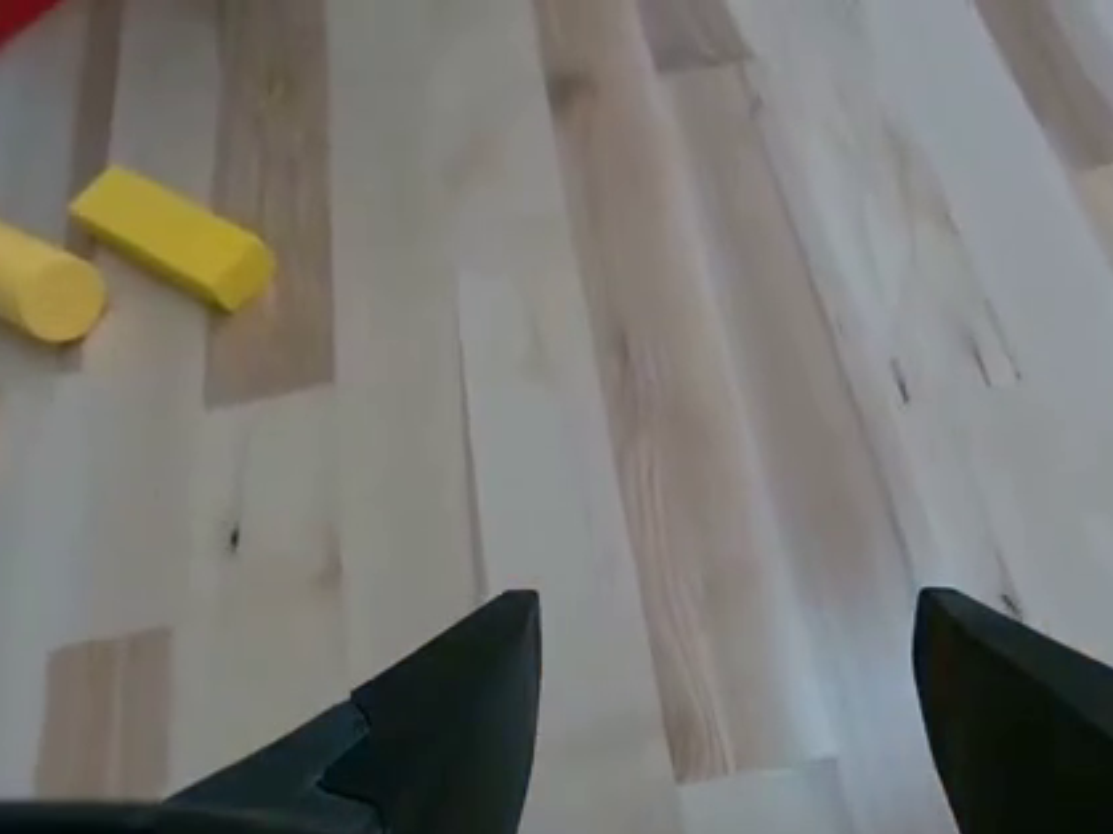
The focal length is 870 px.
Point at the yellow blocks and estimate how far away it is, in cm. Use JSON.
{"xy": [171, 237], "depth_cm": 30.0}
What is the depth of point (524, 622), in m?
0.095
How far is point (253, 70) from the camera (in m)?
0.356
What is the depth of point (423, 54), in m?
0.353
